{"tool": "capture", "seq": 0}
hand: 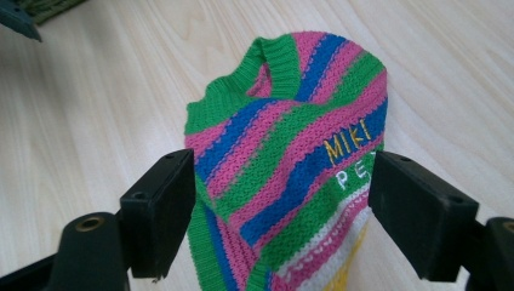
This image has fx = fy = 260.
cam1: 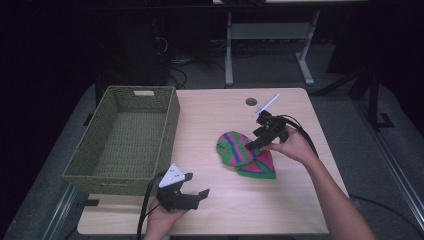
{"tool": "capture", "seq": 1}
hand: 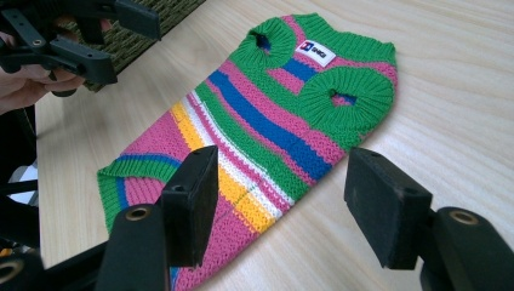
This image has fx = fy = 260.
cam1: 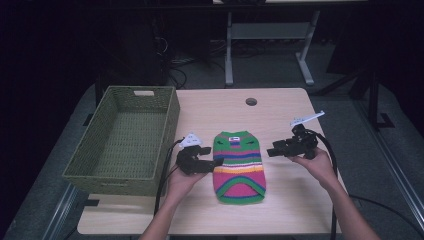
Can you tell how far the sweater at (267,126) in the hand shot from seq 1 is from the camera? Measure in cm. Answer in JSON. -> {"result_cm": 20.5}
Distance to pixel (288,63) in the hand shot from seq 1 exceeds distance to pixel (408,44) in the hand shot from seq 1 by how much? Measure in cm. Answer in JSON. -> {"result_cm": 3.3}
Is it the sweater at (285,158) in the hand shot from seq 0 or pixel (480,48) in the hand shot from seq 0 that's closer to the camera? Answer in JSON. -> {"result": "sweater at (285,158) in the hand shot from seq 0"}
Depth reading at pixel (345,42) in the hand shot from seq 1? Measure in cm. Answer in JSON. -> {"result_cm": 21.6}
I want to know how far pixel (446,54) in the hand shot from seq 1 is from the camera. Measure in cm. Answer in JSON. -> {"result_cm": 18.5}
